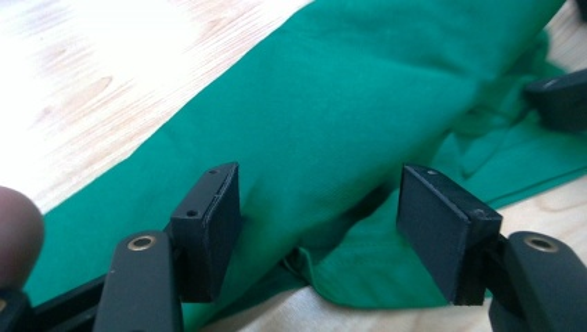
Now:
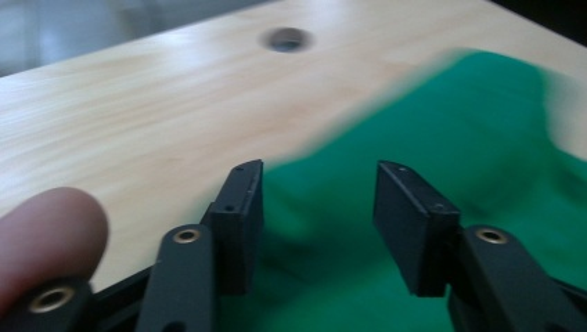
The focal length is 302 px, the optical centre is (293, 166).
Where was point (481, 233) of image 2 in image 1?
on the gripper
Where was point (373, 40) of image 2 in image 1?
out of view
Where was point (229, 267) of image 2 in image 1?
on the gripper
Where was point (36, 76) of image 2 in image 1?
out of view
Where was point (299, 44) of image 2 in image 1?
out of view
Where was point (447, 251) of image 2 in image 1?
on the gripper
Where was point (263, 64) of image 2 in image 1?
out of view
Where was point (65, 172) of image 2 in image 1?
out of view
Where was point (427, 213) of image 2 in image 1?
on the gripper
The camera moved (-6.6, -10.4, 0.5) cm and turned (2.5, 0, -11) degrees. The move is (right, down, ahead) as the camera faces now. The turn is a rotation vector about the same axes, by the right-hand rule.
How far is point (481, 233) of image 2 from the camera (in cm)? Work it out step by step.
Same point in image 1: it moves with the camera, so can't triangulate
Depth ≈ 6.9 cm
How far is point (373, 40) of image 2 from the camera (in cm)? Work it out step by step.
Same point in image 1: out of view, so can't triangulate
Depth ≈ 31.5 cm
